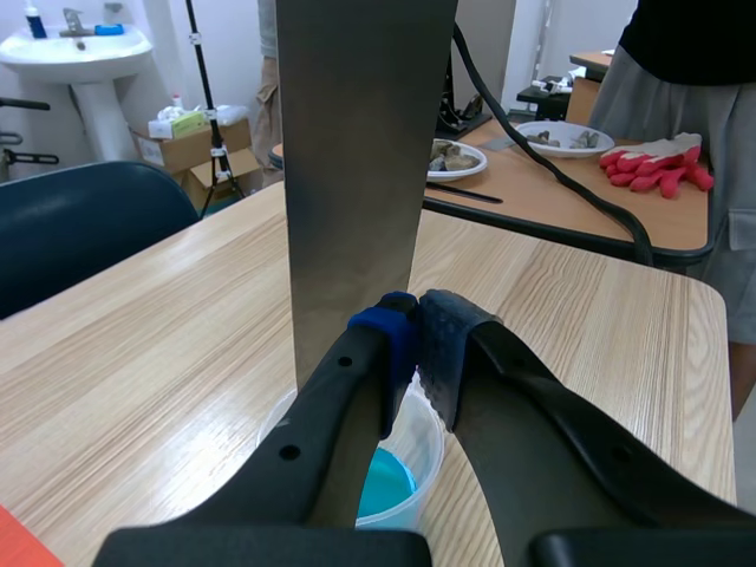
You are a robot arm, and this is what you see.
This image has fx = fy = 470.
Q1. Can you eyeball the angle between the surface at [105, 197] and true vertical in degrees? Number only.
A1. 44

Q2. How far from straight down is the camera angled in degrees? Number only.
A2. 55

